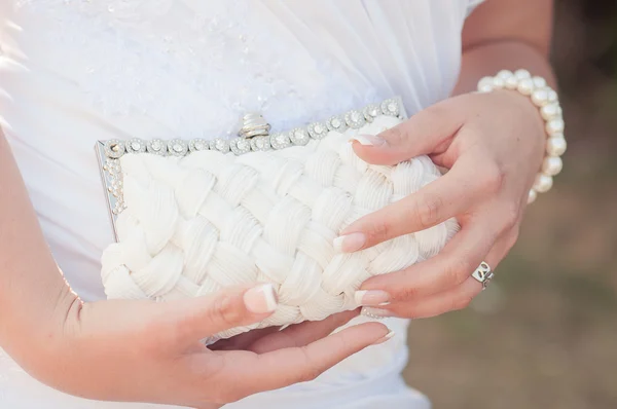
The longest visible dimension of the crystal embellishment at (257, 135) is 15.9 cm.
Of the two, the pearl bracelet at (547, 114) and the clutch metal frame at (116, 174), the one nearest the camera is the clutch metal frame.
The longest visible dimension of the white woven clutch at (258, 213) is 17.0 cm.
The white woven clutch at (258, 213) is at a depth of 58.0 cm.
